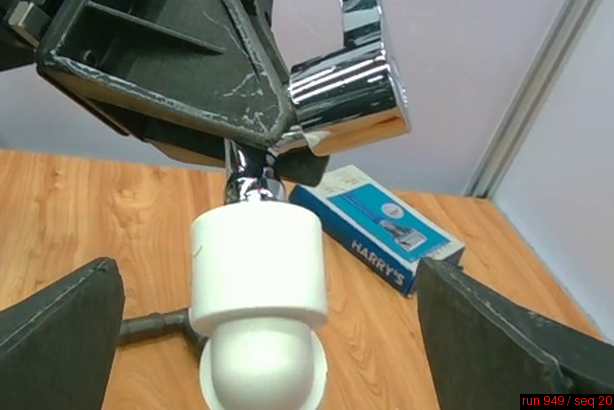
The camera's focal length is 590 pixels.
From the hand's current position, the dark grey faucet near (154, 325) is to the left.
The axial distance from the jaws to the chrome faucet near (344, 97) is 4.3cm.
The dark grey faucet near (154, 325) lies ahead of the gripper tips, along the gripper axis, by 15.8cm.
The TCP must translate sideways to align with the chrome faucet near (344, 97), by 2.4cm to the right.
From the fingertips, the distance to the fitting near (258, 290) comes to 0.7cm.
